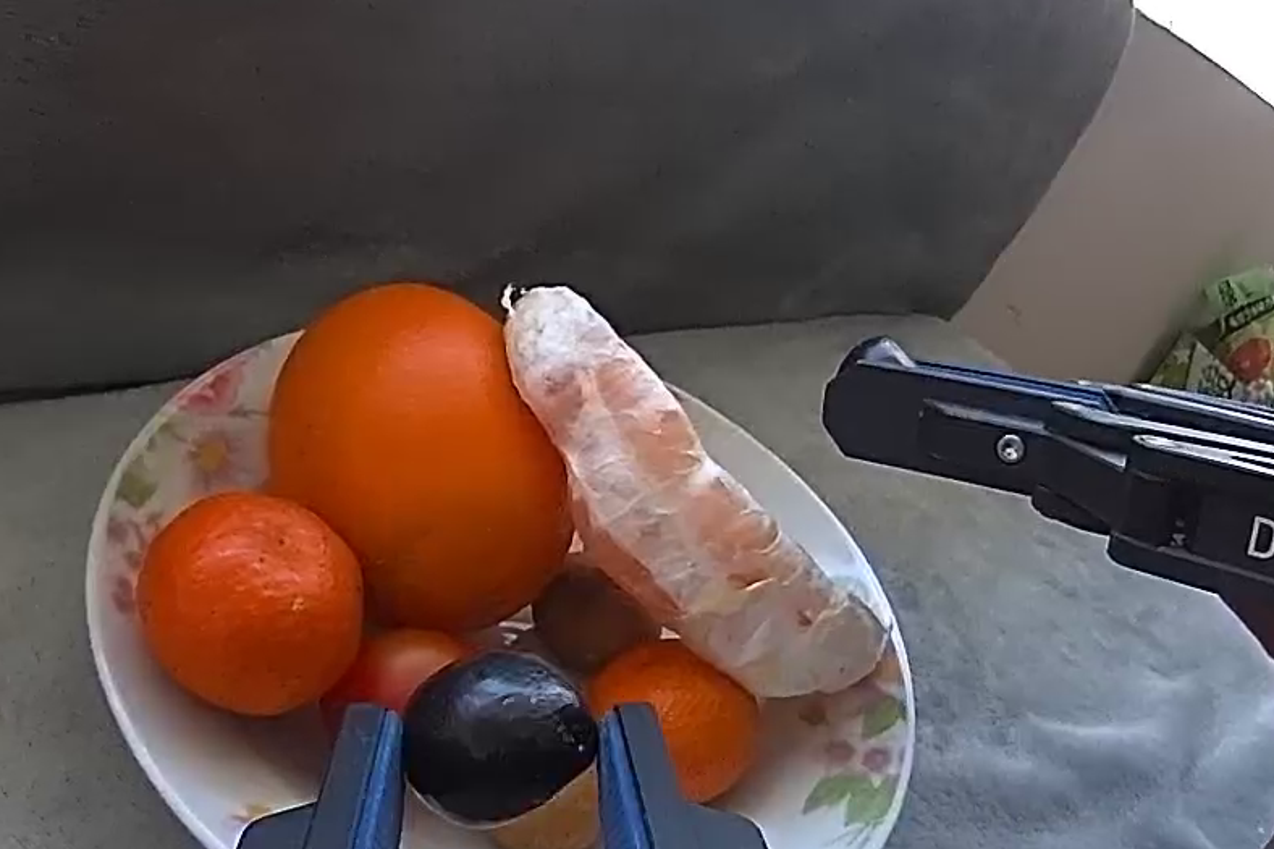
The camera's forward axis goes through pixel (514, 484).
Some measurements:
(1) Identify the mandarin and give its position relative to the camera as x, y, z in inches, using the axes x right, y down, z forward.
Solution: (-1.7, 0.8, 6.3)
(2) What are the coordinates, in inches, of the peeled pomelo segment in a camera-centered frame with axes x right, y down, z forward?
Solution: (1.3, 0.3, 6.9)
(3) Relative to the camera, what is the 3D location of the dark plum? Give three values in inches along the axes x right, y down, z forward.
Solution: (0.0, 1.2, 4.7)
